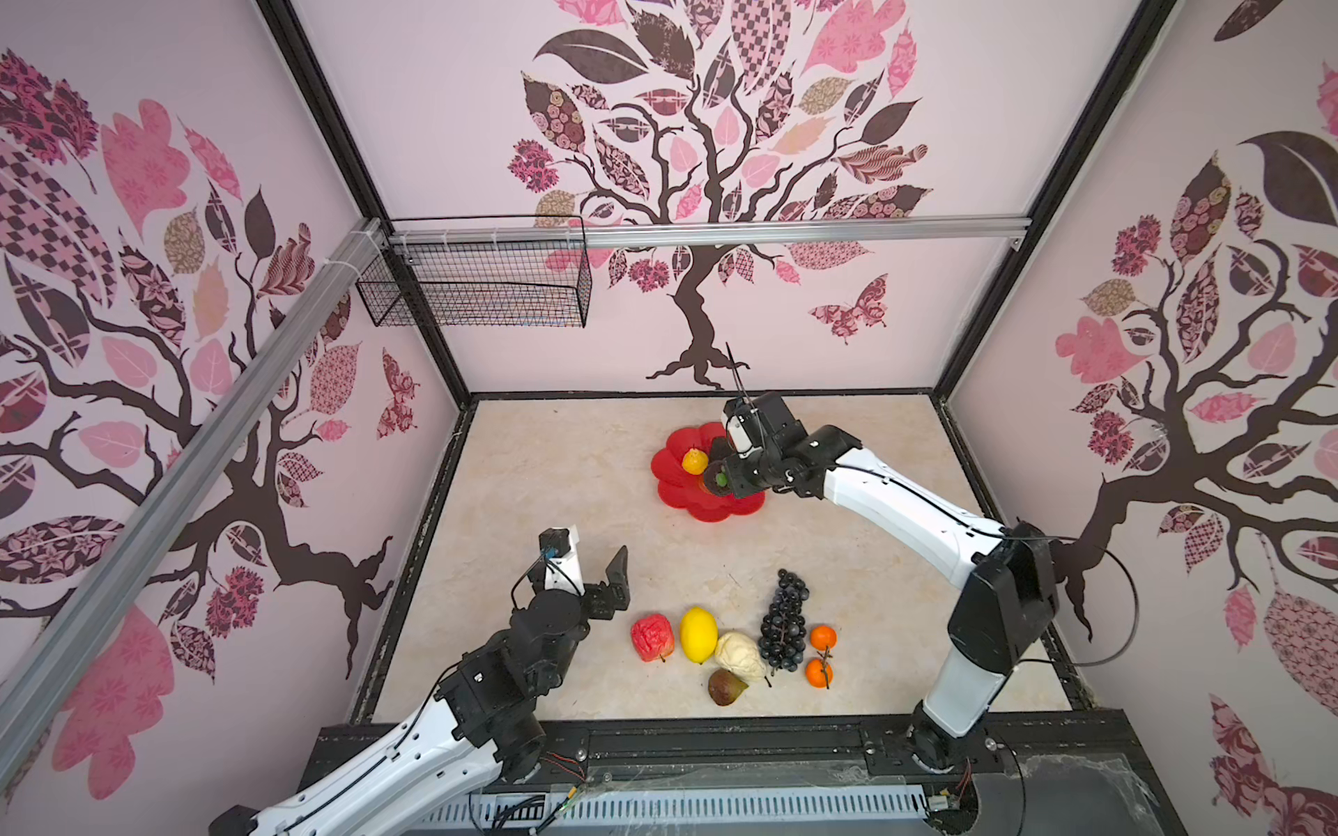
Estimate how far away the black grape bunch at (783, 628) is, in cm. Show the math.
True size ≈ 12.6 cm
Endpoints: (781, 667), (785, 588)
Size in pixels = √((785 − 781)² + (667 − 588)²) = 79 px
Focal length ≈ 510 px
Depth = focal length × true size / size in pixels = 510 × 12.6 / 79 = 81.3 cm
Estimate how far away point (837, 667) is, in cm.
83.4
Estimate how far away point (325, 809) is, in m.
0.46
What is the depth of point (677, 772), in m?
0.74
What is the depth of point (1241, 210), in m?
0.61
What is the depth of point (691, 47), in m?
0.74
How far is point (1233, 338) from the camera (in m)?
0.62
